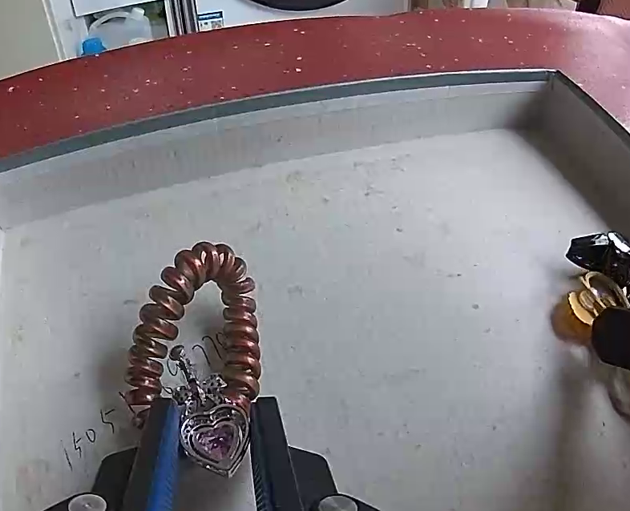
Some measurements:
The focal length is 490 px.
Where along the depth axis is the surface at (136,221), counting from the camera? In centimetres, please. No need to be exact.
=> approx. 19 centimetres
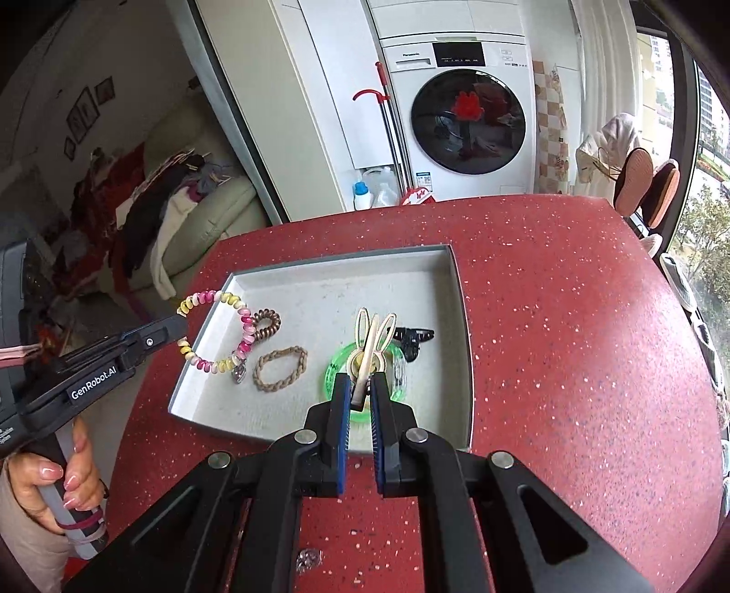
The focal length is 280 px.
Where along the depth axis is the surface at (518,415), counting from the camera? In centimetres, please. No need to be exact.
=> approx. 19 centimetres
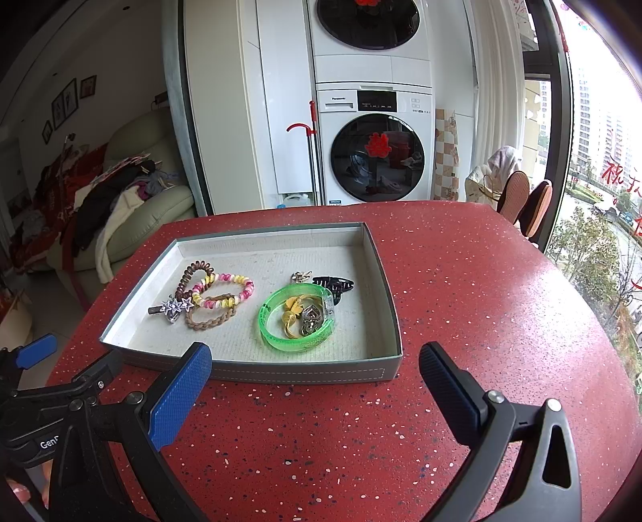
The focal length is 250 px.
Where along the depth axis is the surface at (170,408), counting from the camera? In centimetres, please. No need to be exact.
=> approx. 6 centimetres
